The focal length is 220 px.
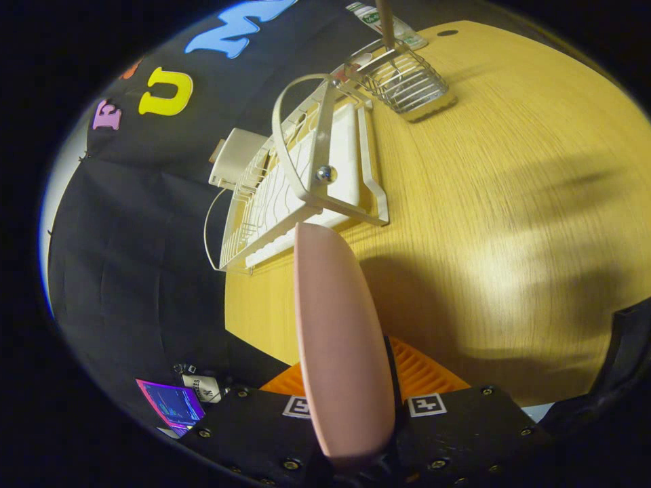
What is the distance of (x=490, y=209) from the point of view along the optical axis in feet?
0.400

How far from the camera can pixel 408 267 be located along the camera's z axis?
0.171 m

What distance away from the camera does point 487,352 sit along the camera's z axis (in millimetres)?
98

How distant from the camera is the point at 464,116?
14.8cm

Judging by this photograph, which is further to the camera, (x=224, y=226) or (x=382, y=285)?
(x=224, y=226)

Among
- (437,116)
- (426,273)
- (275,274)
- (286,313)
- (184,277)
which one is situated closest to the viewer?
(426,273)

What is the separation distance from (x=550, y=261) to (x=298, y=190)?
6.67 inches

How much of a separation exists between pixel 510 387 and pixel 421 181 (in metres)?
0.204

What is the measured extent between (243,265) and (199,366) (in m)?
0.892

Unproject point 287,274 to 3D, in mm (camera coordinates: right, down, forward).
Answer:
(-61, 54, 342)

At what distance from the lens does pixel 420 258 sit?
163mm

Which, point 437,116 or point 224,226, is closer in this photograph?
point 437,116

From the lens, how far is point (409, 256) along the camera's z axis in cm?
17.3

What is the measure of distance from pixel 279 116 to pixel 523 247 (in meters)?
0.210

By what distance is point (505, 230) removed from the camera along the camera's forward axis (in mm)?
110

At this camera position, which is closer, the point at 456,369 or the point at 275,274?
the point at 456,369

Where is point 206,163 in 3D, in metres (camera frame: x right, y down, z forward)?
(-0.598, -0.443, 0.907)

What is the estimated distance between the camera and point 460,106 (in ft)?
0.500

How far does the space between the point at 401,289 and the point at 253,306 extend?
1.201 feet

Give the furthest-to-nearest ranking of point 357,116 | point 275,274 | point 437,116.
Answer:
point 275,274 > point 357,116 > point 437,116

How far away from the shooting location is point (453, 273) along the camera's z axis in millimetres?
137

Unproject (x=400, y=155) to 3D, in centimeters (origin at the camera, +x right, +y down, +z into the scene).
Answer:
(7.5, -10.9, 20.9)

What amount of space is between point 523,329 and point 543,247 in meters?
0.061
